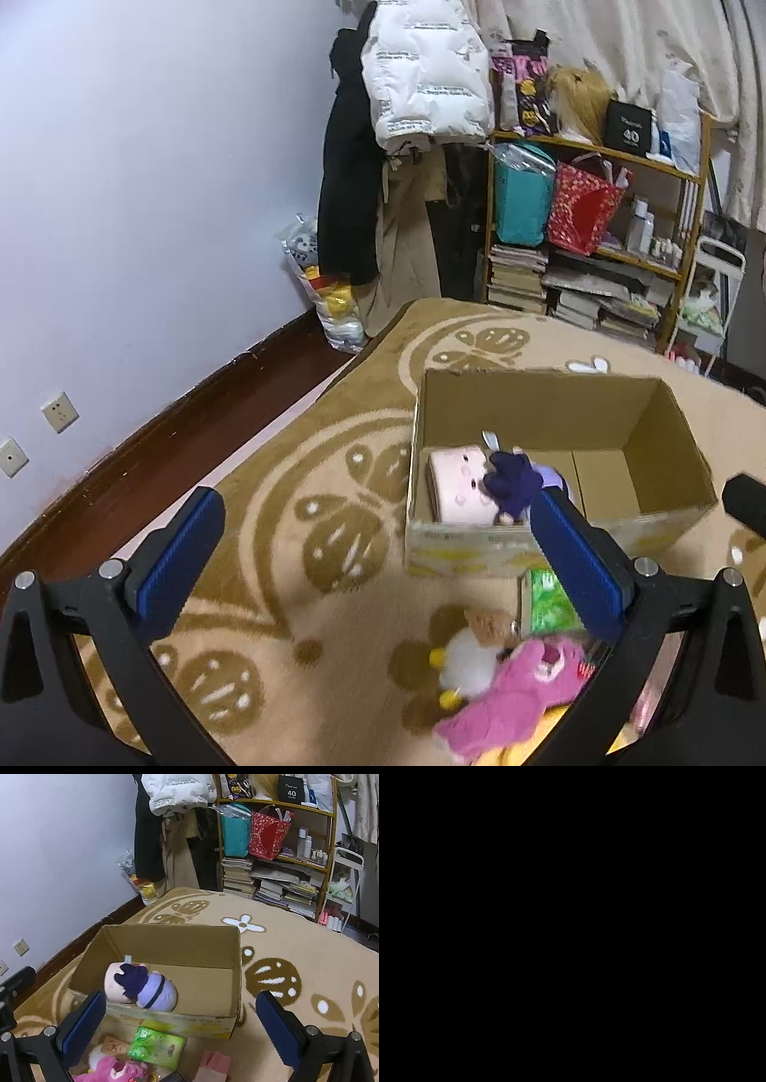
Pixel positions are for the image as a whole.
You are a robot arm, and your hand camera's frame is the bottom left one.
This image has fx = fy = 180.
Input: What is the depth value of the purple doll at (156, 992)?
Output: 10.2 inches
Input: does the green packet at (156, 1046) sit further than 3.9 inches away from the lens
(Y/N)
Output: Y
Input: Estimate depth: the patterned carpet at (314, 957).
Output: 13.4 inches
